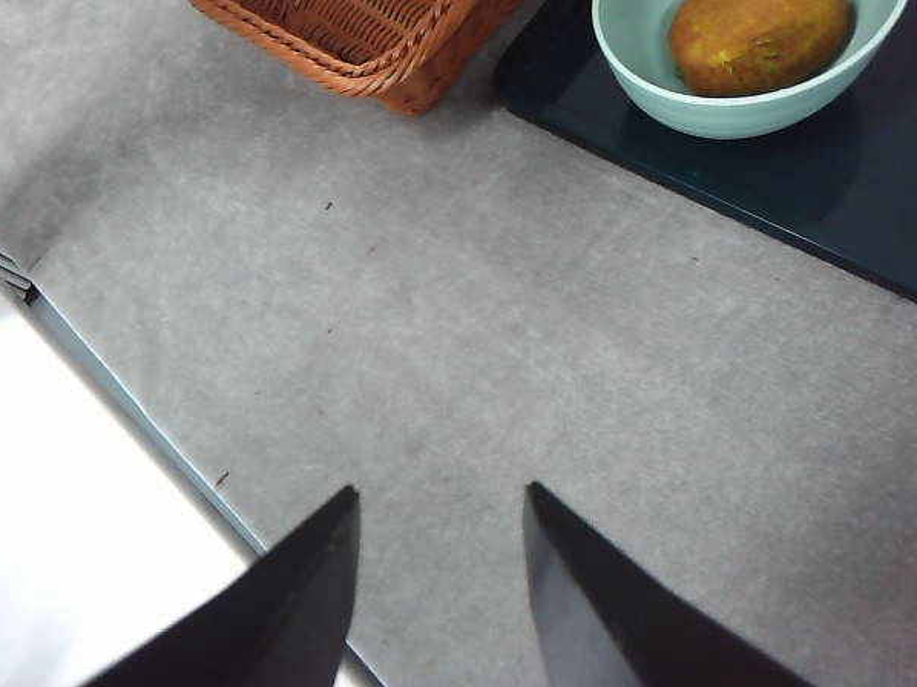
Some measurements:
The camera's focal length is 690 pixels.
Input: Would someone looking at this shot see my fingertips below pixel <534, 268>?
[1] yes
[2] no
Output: 1
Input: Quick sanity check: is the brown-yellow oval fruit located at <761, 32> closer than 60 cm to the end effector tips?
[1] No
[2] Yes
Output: 2
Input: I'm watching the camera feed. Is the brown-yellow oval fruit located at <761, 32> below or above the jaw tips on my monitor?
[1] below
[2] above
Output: 2
